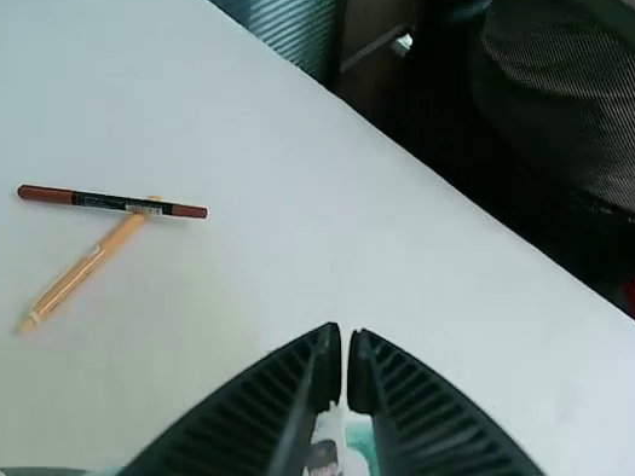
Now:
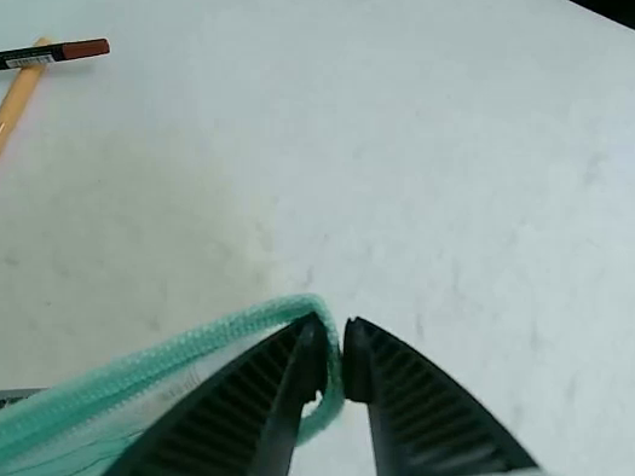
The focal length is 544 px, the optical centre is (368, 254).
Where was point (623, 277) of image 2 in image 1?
out of view
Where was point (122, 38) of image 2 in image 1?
[216, 209]
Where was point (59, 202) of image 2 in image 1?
[128, 322]
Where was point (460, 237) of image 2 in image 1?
hidden
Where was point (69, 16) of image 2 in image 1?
[180, 183]
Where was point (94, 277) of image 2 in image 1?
[137, 393]
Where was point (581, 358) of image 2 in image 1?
out of view
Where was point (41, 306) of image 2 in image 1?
[83, 407]
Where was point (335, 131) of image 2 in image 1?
[363, 317]
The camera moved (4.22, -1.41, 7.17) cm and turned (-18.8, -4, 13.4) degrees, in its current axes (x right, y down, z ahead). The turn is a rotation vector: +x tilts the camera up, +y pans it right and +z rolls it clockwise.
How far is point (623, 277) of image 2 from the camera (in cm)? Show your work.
Same point in image 1: out of view, so can't triangulate
Depth by eye ≈ 34.7 cm
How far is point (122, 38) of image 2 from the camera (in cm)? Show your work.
Same point in image 1: (216, 209)
Lens distortion: small
Corrected for the turn = (216, 209) rotated by (18.8, 4, -13.4) degrees = (218, 57)
Parallax in x = 218 - 122 = 96 px
Pixels from centre = 218 - 368 = -150 px
Depth = (focal length × move right - pixels from centre × move ahead) / parallax = (544 × 4.22 - (-150) × 7.17) / 96 = (2295.68 - (-1075.5)) / 96 = 3371.18 / 96 = 35.1 cm
